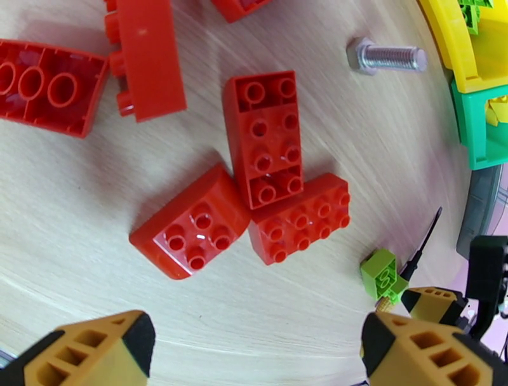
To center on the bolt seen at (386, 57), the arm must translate right.
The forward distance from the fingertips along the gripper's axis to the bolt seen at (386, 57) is 87 mm.
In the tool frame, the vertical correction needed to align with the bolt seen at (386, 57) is 100 mm up.
